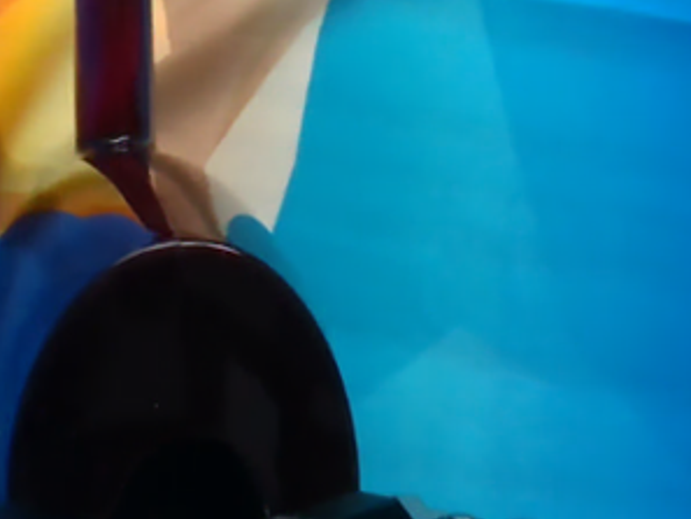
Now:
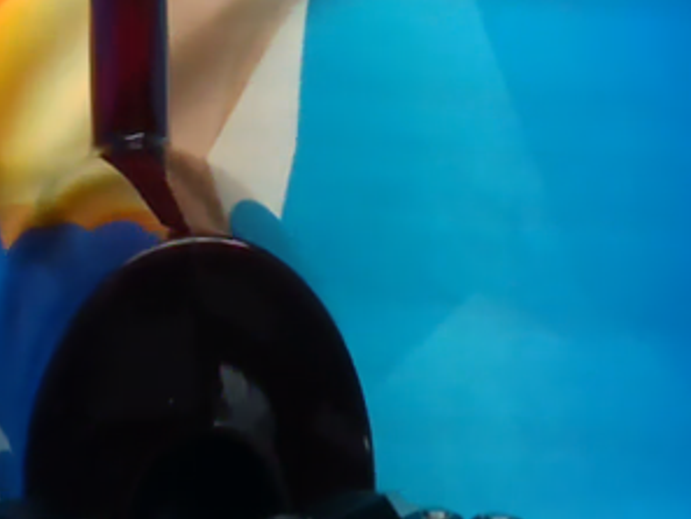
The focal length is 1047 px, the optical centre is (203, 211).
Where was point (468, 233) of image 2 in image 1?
[459, 266]
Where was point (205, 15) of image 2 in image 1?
[222, 23]
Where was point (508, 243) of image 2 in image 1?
[497, 280]
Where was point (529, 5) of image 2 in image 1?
[540, 49]
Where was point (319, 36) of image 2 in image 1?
[332, 56]
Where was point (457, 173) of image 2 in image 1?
[453, 205]
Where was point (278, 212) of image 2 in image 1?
[271, 228]
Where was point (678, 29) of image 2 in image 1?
[684, 87]
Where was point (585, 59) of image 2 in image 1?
[590, 107]
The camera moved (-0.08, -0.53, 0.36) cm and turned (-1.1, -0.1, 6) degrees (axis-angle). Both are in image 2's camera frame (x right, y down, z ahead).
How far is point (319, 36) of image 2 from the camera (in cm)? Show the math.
Same point in image 1: (332, 56)
Lens distortion: small
Corrected for the turn = (332, 56) rotated by (1.1, 0.1, -6) degrees = (316, 23)
Parallax in y = 23 - 36 = -13 px
Pixels from centre = 23 - 211 = -188 px
Depth = (focal length * move down - pixels from centre * move ahead) / parallax = (1047 * (-0.53) - (-188) * 0.36) / (-13) = (-554.91 - (-67.68)) / (-13) = -487.23 / (-13) = 37.5 cm
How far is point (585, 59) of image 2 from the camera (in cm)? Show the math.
Same point in image 1: (590, 107)
Lens distortion: small
Corrected for the turn = (590, 107) rotated by (1.1, 0.1, -6) degrees = (579, 46)
Parallax in y = 46 - 59 = -13 px
Pixels from centre = 46 - 211 = -165 px
Depth = (focal length * move down - pixels from centre * move ahead) / parallax = (1047 * (-0.53) - (-165) * 0.36) / (-13) = (-554.91 - (-59.4)) / (-13) = -495.51 / (-13) = 38.1 cm
